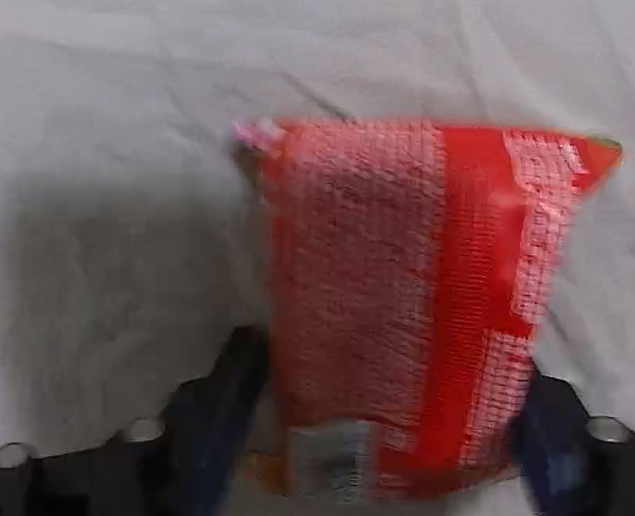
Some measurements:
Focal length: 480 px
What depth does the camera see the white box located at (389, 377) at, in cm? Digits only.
Not visible.

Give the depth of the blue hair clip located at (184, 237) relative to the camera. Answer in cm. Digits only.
Not found.

